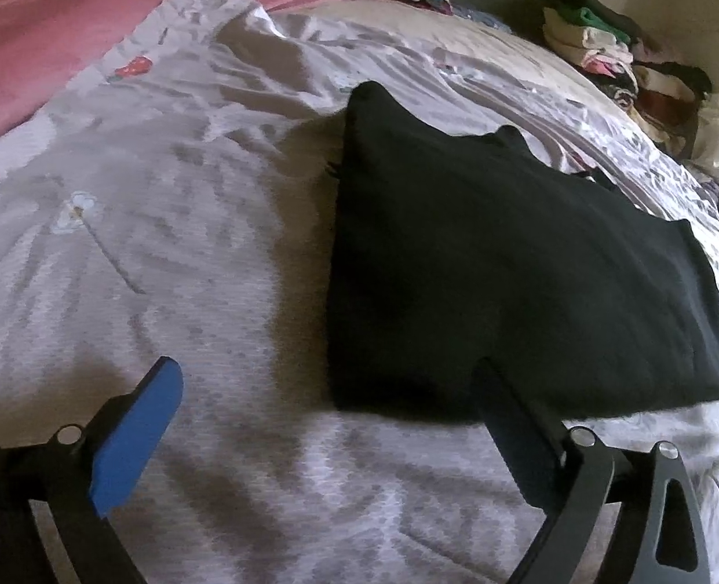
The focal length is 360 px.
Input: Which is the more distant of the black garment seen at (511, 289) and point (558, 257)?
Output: point (558, 257)
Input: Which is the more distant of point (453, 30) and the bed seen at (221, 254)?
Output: point (453, 30)
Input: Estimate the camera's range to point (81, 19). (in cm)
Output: 23.2 cm
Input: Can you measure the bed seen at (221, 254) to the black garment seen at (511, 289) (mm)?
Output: 143 mm
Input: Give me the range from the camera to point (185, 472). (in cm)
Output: 10.2 cm
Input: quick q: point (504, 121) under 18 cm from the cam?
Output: no
